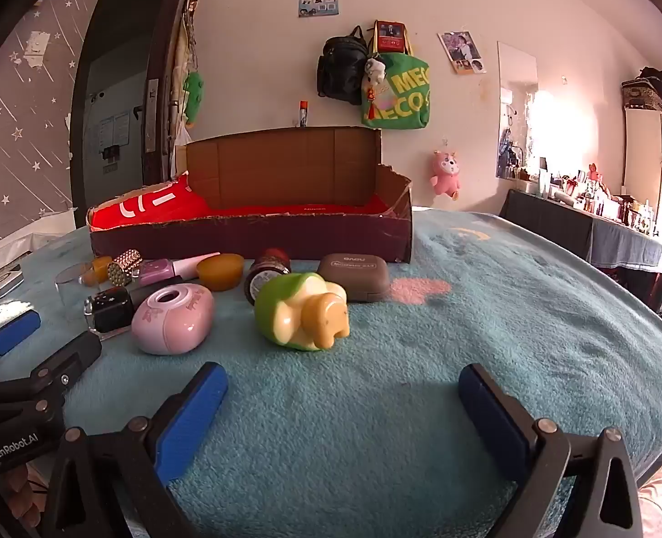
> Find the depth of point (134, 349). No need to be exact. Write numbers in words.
One hundred twenty-two millimetres.
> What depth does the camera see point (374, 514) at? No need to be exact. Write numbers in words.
Fifty-five millimetres.
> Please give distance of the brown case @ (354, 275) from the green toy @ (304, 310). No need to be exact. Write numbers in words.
Sixty-one millimetres.
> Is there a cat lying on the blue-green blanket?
No, there is no cat on the blanket.
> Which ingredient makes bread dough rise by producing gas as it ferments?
Yeast
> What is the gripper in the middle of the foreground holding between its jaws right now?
Nothing
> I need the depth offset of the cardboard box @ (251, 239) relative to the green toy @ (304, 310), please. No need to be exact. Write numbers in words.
One hundred eleven millimetres.
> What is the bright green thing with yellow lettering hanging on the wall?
A tote bag
